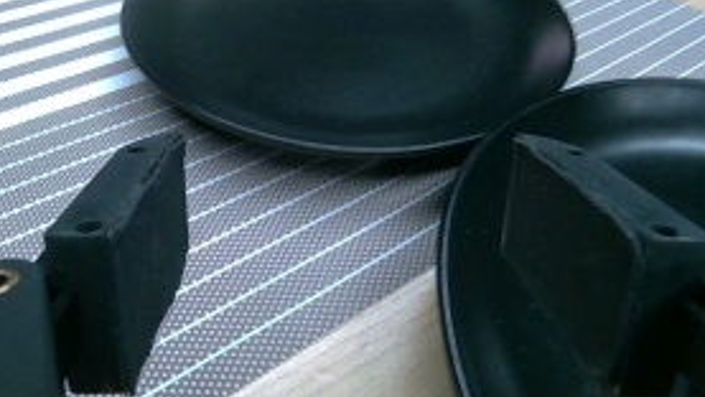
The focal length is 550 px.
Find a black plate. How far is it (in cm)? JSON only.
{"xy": [349, 39], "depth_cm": 27.8}
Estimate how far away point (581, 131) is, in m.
0.199
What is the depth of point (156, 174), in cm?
8.5
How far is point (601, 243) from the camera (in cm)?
7.4
